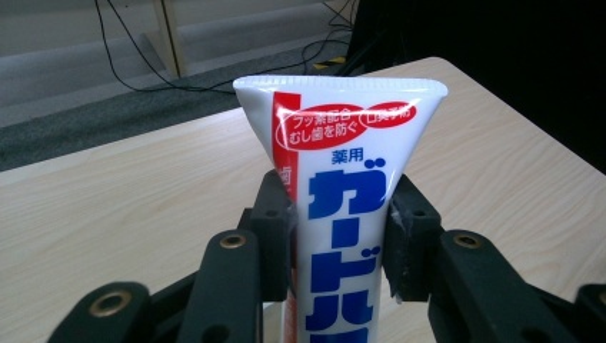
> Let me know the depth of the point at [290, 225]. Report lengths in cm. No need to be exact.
Approximately 8cm
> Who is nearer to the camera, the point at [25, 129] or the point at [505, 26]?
The point at [505, 26]
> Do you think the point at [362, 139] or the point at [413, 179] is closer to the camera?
The point at [362, 139]
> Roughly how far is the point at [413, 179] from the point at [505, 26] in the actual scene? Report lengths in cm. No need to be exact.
Approximately 84cm
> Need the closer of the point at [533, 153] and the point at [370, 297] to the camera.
The point at [370, 297]
